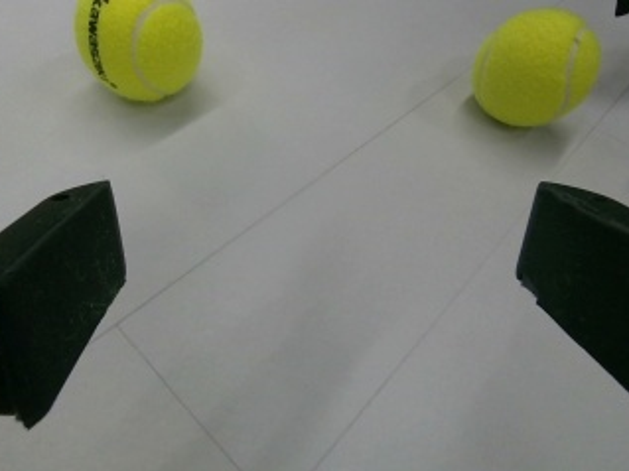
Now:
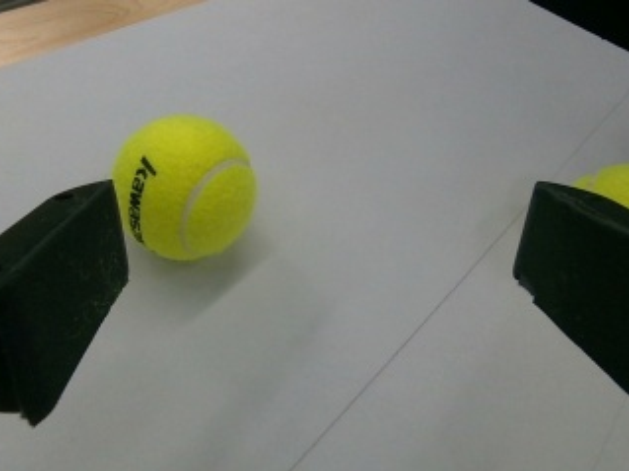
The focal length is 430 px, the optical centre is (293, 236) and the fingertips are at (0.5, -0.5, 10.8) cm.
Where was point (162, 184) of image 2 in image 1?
[114, 9]
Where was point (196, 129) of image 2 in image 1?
out of view
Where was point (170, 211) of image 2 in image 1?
[122, 33]
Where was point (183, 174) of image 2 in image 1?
[131, 1]
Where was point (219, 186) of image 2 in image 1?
[164, 15]
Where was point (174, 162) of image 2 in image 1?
out of view
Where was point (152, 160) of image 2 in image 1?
out of view
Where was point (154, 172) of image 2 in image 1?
[107, 1]
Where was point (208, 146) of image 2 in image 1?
out of view
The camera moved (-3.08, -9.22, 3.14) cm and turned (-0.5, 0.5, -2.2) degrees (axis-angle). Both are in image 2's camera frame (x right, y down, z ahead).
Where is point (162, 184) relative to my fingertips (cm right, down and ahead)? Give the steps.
In image 1: (114, 9)
Lens distortion: small
Corrected for the turn = (114, 9) rotated by (0.5, -0.5, 2.2) degrees = (118, -3)
Shift in y = -3 - 184 = -187 px
Pixels from centre = -3 - 236 = -239 px
Depth = (focal length * move down - pixels from centre * move ahead) / shift = (430 * (-9.22) - (-239) * 3.14) / (-187) = (-3964.6 - (-750.46)) / (-187) = -3214.14 / (-187) = 17.2 cm
Right of the camera = (x - centre x) * depth / focal length = (162 - 293) * 17.2 / 430 = -5.2 cm
Down from the camera = (y - centre y) * depth / focal length = (184 - 236) * 17.2 / 430 = -2.1 cm
Offset = (right, down, depth) - fingertips = (-5.2, -2.1, 17.2) - (0.5, -0.5, 10.8) = (-5.7, -1.6, 6.4) cm
Between the fingers? no
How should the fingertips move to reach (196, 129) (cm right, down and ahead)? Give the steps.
In image 1: out of view, so can't triangulate
Depth by eye ~ 17.8 cm
Right of the camera = (x - centre x) * depth / focal length = (196 - 293) * 17.8 / 430 = -4.0 cm
Down from the camera = (y - centre y) * depth / focal length = (129 - 236) * 17.8 / 430 = -4.4 cm
Offset = (right, down, depth) - fingertips = (-4.0, -4.4, 17.8) - (0.5, -0.5, 10.8) = (-4.5, -3.9, 7.0) cm
Between the fingers? no
